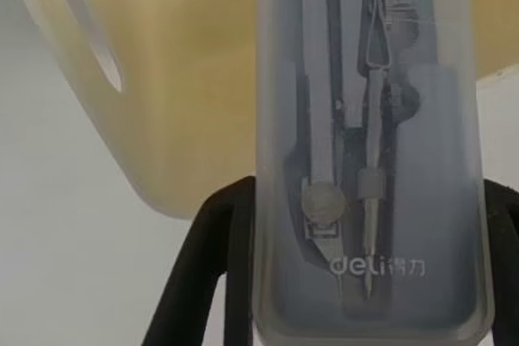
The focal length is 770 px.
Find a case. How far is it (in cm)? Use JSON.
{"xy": [366, 33], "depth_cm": 11.9}
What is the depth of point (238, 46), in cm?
27.3
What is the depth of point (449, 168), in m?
0.115
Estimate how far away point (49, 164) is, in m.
0.305
